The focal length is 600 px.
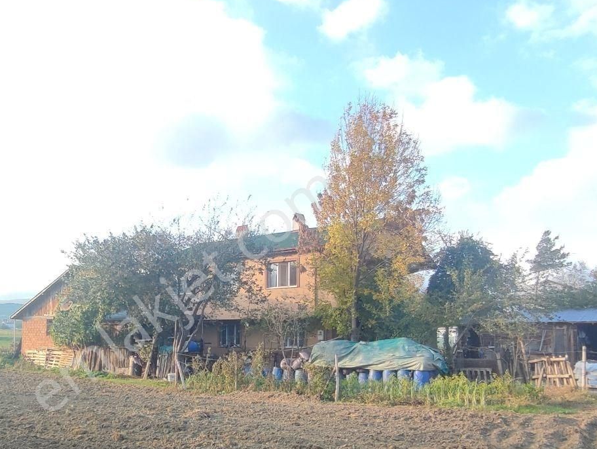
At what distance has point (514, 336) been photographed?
70.8 ft

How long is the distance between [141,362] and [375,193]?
458 inches

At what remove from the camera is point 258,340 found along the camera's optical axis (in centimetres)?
2551

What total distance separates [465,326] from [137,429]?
1451 centimetres

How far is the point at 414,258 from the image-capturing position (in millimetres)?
22988

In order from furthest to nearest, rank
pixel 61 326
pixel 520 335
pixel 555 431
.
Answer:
pixel 61 326 > pixel 520 335 > pixel 555 431

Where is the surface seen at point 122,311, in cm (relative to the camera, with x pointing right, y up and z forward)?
(-729, -361, 2359)

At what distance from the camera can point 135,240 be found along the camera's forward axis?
22.7 meters

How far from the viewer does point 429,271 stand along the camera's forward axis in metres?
26.7

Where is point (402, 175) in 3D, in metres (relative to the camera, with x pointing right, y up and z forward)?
(3.65, 1.62, 23.45)

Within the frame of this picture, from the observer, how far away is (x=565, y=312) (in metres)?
33.2

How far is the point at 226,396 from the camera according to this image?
1799 cm

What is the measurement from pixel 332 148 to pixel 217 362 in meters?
9.22

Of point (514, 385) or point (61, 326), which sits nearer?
point (514, 385)

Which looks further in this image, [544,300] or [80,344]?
[544,300]

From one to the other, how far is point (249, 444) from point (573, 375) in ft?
45.3

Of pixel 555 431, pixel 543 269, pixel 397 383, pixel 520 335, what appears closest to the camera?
pixel 555 431

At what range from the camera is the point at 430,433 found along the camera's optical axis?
11.8 metres

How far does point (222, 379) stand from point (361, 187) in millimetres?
8838

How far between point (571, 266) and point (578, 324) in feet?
98.6

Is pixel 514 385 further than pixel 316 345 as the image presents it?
No

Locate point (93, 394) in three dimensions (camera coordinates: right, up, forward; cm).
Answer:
(-655, -542, 1774)

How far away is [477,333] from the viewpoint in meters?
23.8
